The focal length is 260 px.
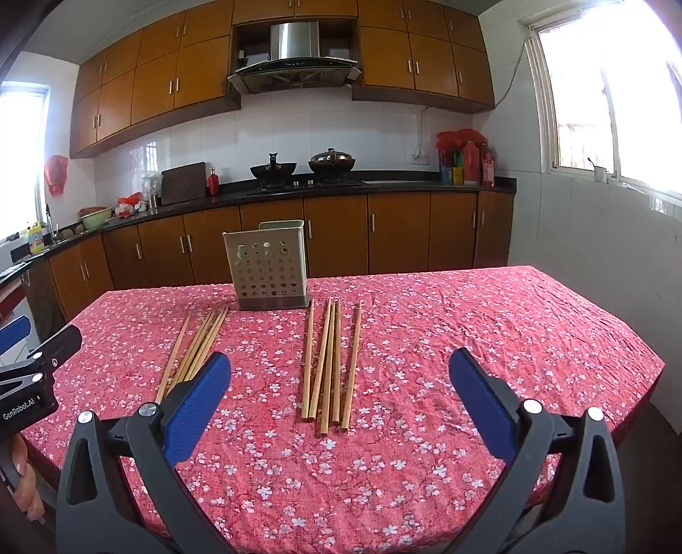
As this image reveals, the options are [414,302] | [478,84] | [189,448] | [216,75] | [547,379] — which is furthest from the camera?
[478,84]

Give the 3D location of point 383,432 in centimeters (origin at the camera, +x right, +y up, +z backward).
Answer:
(4.1, -14.7, -21.5)

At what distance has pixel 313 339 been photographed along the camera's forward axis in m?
0.363

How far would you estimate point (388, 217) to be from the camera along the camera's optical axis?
5.109ft

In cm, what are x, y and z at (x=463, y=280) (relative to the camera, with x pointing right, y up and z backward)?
(27.1, -0.8, -53.9)

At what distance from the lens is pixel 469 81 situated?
1434mm

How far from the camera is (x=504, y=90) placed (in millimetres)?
1348

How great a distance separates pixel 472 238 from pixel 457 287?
1.394m

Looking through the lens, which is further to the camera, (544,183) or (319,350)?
(544,183)

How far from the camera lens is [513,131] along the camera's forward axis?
143.3cm

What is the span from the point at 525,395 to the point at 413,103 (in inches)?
88.24

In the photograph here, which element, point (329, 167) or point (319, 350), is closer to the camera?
point (319, 350)

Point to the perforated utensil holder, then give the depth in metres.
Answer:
[268, 266], 0.419 metres

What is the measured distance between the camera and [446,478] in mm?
159

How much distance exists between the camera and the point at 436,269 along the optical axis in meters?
1.735

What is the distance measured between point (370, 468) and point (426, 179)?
7.292 feet

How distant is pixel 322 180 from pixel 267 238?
137.7 centimetres

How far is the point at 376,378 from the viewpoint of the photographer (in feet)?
0.941
